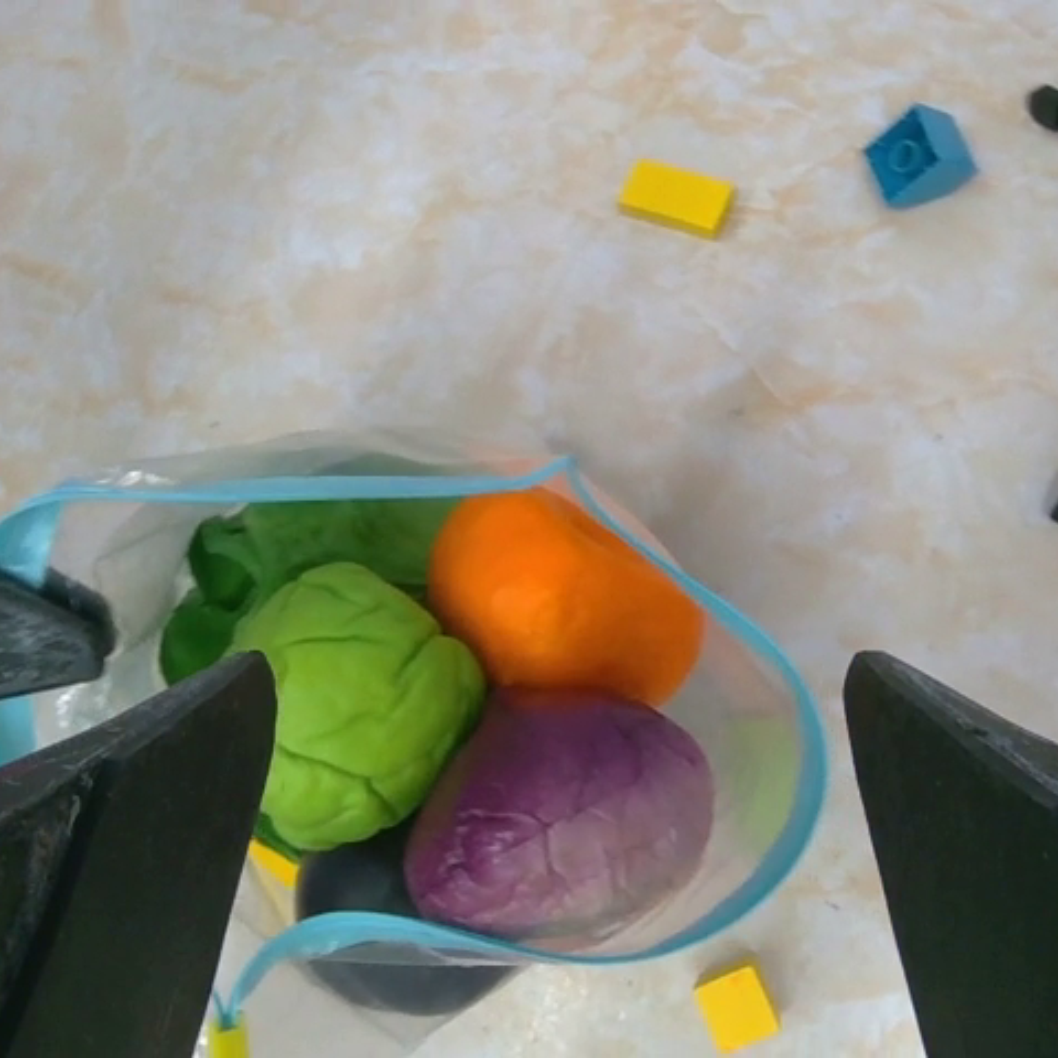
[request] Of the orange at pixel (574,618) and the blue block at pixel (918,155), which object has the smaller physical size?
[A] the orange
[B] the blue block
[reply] [B] the blue block
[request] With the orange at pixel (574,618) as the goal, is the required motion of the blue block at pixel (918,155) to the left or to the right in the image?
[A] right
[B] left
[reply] [B] left
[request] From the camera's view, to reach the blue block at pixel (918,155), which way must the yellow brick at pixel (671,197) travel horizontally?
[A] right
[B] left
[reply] [A] right
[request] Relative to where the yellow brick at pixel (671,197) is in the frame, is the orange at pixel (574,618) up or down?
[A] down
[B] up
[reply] [A] down
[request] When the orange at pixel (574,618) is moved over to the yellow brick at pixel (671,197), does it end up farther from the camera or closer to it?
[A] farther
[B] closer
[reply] [A] farther
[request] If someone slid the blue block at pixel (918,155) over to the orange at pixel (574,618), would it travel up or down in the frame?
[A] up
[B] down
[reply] [B] down
